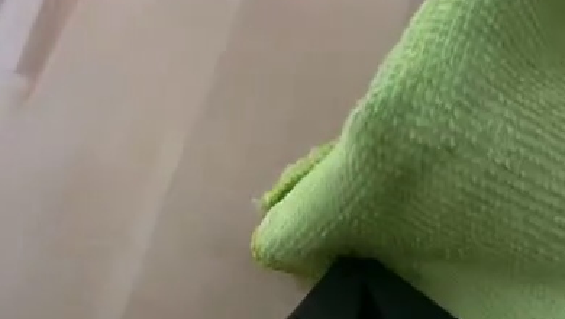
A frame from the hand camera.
Taking 28 centimetres as the threshold, is point (38, 254) beyond it from the camera?
No
How far away from the viewer does point (152, 151) sit?
12 centimetres
Which one's nearer, point (86, 96) or point (464, 128)?
Point (464, 128)
